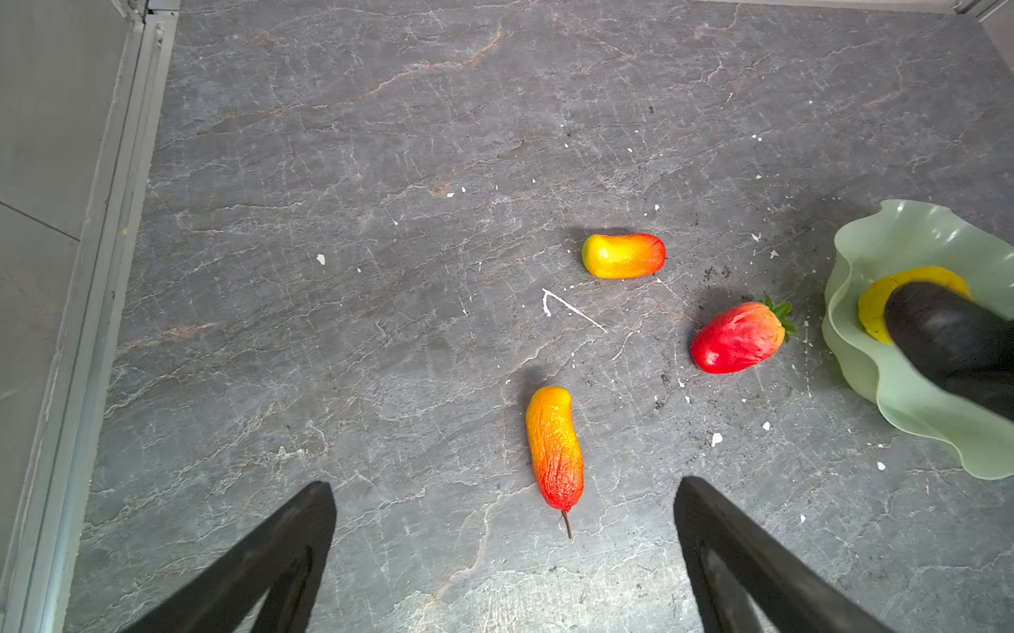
Query: After a horizontal flip of the picture, which one should I tell a viewer is the rightmost, the yellow fruit at pixel [874, 297] or the long fruit at pixel [557, 460]?
Result: the long fruit
Query: Nudging the yellow fruit at pixel [874, 297] so it sits further from the image's vertical centre line means moving it which way, right or left?
Result: right
